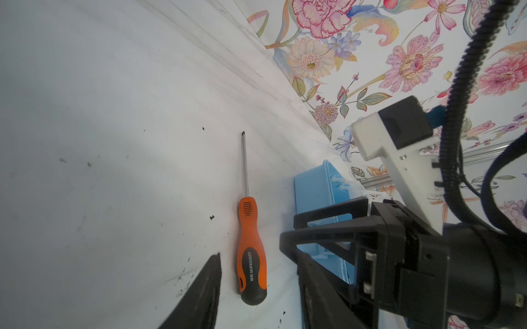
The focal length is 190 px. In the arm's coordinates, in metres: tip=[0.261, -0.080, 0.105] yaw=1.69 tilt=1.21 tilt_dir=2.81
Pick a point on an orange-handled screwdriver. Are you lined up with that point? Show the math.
Orange-handled screwdriver: pixel (251, 264)
Spot straight below the gripper: (165, 271)
Error right in the picture ≈ 0.075 m
Error up in the picture ≈ 0.007 m
Picture right, in the arm's axes = (cos(yaw), sin(yaw)) = (cos(1.69), sin(1.69)) = (-0.119, 0.993)
Picture up, in the arm's axes = (-sin(yaw), cos(yaw)) = (-0.993, -0.119)
Move = error right × picture right + error up × picture up = 0.075 × (-0.119, 0.993) + 0.007 × (-0.993, -0.119) = (-0.016, 0.074) m
New position = tip + move = (0.261, -0.080) + (-0.016, 0.074) = (0.245, -0.006) m
Length of the move = √((-0.016)² + 0.074²) = 0.076 m
Lined up (within 0.02 m)? 0.076 ≥ 0.02, so no
